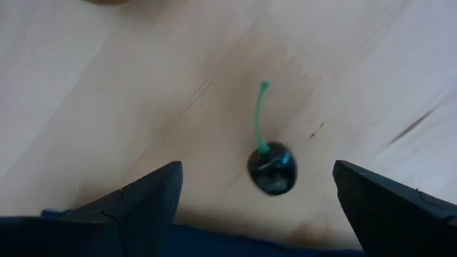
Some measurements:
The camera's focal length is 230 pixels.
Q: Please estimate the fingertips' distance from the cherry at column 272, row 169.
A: ~1 cm.
